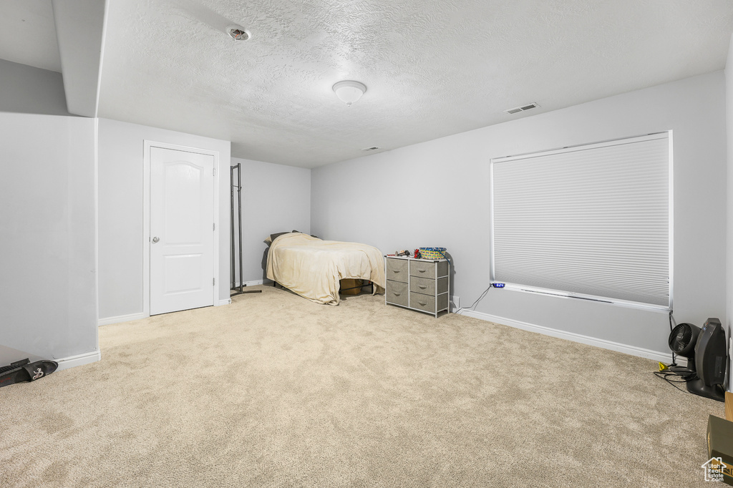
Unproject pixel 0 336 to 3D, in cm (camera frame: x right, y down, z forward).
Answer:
(-273, 69, 230)

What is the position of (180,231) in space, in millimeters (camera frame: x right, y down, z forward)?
(-2508, -168, 4148)

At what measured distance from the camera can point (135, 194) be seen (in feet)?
12.4

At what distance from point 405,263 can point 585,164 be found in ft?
7.54

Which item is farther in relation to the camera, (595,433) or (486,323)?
(486,323)

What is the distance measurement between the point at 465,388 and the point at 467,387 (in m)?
0.03

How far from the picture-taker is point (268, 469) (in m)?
1.43

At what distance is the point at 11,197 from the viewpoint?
7.63 feet

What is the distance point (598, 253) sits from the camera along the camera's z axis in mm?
3068

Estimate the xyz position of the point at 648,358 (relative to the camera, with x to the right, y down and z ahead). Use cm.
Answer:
(250, 102, 273)

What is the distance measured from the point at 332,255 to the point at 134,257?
97.0 inches

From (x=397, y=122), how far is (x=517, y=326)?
277cm

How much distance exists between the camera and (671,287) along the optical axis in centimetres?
266

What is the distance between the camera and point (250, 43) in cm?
211

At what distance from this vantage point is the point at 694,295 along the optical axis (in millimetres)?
2555

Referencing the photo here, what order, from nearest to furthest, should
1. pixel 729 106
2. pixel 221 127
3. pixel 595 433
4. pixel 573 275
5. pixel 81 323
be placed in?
pixel 595 433 < pixel 729 106 < pixel 81 323 < pixel 573 275 < pixel 221 127

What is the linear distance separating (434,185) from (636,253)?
7.81ft

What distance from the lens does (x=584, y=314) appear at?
10.2 feet

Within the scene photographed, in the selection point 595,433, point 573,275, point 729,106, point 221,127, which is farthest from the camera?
point 221,127

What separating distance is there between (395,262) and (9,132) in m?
3.90

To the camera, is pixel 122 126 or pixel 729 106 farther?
pixel 122 126

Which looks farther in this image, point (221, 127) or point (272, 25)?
point (221, 127)

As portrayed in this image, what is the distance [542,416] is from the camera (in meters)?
1.87
